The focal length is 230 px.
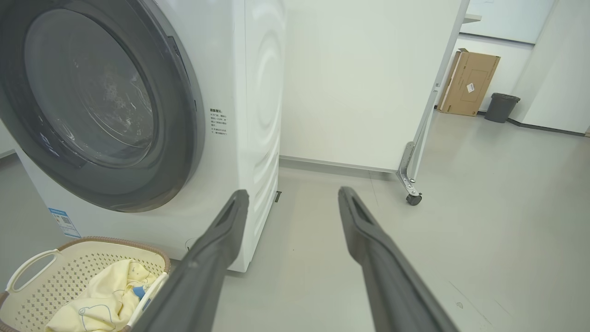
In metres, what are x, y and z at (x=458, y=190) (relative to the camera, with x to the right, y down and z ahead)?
(0.799, 0.127, 1.101)

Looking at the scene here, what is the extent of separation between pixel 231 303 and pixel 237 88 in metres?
0.493

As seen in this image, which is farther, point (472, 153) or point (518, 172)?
point (472, 153)

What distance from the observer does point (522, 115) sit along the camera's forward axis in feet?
8.177

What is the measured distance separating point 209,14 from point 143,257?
51.4 centimetres

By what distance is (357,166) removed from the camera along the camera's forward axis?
110.0 centimetres

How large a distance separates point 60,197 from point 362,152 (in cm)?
104.4

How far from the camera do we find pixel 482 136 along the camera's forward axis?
6.317ft

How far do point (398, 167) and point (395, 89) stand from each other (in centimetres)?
36.6

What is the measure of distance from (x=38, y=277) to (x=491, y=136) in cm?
278.1

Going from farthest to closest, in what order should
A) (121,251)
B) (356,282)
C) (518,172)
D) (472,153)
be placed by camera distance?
(472,153), (518,172), (356,282), (121,251)

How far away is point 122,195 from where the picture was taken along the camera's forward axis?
1.536 feet

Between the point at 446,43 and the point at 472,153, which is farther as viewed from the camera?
the point at 472,153

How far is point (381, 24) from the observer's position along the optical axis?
821 mm

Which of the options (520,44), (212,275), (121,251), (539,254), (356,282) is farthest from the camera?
(520,44)

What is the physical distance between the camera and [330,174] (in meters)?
1.139

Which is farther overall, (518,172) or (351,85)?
(518,172)

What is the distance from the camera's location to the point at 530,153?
1.666 meters

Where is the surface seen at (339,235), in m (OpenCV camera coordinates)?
(0.152, 0.240, 0.768)

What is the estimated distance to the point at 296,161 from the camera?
1.229 meters

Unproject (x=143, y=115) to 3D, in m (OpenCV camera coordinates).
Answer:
(-0.304, -0.098, 0.462)

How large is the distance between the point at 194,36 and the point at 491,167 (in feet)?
5.629

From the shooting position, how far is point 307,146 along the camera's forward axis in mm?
1068
